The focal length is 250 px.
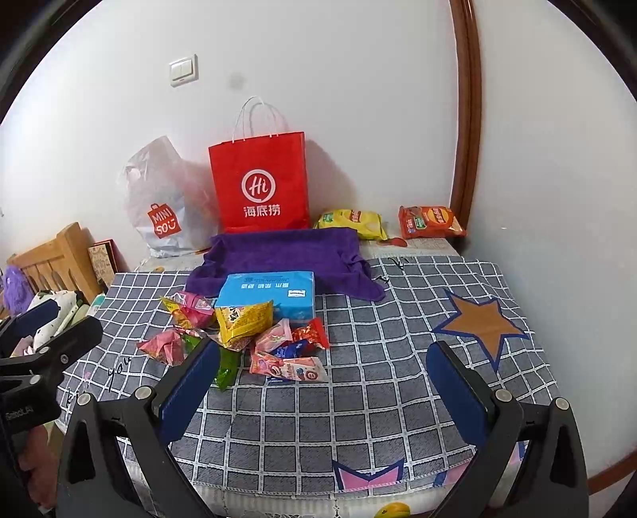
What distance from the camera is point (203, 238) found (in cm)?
60.1

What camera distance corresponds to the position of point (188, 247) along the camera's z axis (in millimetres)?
598

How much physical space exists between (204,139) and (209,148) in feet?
0.406

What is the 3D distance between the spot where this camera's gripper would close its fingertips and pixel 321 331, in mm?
229

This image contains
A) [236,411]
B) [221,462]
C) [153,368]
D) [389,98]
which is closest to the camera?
[221,462]

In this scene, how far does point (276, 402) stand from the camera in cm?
27.2

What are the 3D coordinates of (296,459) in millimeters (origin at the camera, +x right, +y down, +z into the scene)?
(-30, 210, 215)

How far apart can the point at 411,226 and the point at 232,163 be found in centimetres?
48.7

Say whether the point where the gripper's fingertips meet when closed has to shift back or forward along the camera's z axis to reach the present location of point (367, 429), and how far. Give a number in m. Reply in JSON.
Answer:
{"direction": "forward", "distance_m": 0.114}

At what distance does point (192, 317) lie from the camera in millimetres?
348

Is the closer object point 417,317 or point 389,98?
point 417,317

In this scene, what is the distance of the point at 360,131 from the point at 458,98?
1.092ft

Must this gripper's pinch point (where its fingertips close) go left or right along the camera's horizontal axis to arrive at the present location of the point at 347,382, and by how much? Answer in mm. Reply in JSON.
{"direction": "right", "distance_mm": 31}

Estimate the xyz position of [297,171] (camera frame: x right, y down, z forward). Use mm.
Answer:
(-60, -227, 530)

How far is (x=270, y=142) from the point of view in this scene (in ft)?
1.604

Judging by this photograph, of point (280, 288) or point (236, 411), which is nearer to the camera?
point (236, 411)

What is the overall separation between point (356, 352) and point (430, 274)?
253mm

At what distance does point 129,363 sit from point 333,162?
2.184 ft

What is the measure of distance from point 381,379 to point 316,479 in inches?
6.09

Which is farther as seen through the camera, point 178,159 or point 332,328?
point 178,159

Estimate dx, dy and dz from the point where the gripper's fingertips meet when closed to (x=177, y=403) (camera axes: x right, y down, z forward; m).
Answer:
(-0.051, 0.009, -0.065)

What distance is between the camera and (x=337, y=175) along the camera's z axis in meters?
0.653

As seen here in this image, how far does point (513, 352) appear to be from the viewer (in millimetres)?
293

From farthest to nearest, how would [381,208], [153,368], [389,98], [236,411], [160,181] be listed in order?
[381,208] → [389,98] → [160,181] → [153,368] → [236,411]

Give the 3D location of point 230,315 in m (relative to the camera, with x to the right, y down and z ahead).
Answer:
(-0.132, 0.063, 0.330)

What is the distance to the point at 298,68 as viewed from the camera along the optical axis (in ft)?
1.545

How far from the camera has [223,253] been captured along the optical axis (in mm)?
571
